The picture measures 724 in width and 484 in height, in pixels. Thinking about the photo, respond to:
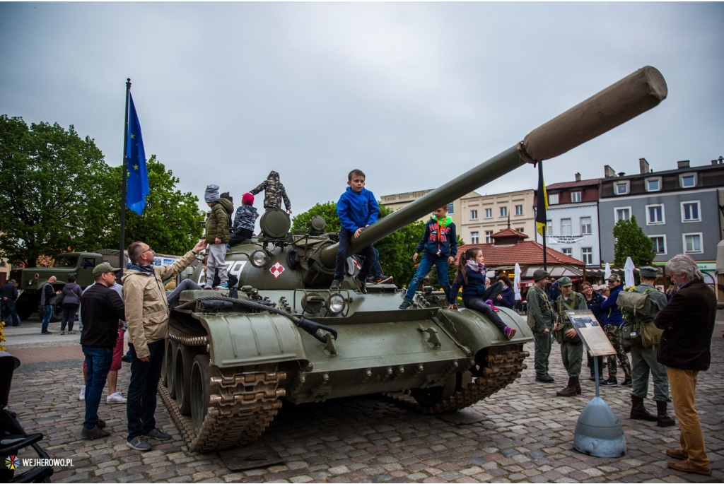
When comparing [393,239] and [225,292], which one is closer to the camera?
[225,292]

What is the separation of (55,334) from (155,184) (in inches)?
668

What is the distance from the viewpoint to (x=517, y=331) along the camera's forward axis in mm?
6012

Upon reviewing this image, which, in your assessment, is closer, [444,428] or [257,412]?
[257,412]

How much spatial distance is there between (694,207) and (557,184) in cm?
1107

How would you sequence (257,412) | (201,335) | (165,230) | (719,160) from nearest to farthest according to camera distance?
(257,412) < (201,335) < (165,230) < (719,160)

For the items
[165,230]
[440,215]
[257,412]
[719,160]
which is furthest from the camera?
[719,160]

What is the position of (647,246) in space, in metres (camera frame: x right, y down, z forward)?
(19.83, 0.34, 35.28)

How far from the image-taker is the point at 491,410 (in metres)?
6.88

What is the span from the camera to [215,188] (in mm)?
7801

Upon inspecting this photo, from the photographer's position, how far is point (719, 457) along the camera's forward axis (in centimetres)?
490

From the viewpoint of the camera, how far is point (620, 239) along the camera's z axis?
36062 millimetres

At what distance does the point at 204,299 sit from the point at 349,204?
2048 millimetres

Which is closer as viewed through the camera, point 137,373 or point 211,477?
point 211,477

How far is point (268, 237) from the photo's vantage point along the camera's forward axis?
7.12 meters

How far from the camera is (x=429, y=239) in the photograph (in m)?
6.61

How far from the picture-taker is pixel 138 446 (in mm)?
5148

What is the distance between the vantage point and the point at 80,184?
27.1 metres

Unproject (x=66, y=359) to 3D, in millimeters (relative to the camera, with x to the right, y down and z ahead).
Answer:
(-6550, 2604, 11289)

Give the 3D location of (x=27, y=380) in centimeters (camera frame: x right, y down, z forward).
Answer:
(-580, 240, 881)

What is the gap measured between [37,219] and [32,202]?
981mm

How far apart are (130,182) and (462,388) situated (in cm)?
1004

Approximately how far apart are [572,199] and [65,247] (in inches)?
1507
